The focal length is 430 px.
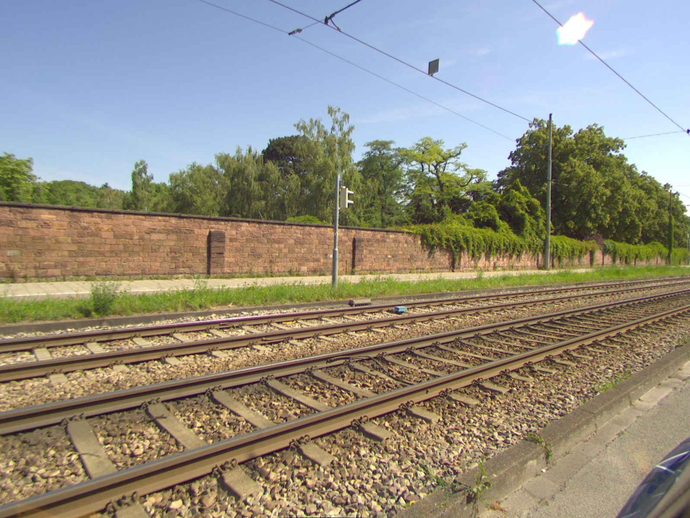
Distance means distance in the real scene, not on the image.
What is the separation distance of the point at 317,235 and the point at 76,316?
11.4 metres

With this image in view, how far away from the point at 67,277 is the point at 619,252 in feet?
176

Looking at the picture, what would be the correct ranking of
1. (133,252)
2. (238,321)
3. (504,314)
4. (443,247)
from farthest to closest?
(443,247) > (133,252) > (504,314) > (238,321)

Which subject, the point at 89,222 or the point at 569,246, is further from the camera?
the point at 569,246

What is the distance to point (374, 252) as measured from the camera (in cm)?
2020

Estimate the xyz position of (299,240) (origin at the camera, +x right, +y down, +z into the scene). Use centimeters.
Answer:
(-184, -74, 1726)

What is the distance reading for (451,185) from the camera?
169ft

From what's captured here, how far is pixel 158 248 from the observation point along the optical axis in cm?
1344

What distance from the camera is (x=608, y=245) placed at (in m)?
46.2

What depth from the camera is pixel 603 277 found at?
956 inches

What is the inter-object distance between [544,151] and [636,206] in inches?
688

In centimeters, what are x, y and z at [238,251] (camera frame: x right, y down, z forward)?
(-388, -25, 1539)

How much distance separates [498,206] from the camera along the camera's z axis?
1249 inches

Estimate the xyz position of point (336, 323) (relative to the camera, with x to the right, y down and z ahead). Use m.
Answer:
(-0.18, 1.26, 8.76)

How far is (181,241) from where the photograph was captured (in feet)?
45.8

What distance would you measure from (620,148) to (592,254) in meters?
20.2

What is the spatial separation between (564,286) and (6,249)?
68.6 ft

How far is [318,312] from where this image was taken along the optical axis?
30.7 feet

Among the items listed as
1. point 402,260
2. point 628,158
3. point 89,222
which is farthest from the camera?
point 628,158

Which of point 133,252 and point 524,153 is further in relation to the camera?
point 524,153

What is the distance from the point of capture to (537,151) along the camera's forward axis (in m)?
47.9

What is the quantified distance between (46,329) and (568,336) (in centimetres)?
917

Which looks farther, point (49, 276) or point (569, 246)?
point (569, 246)
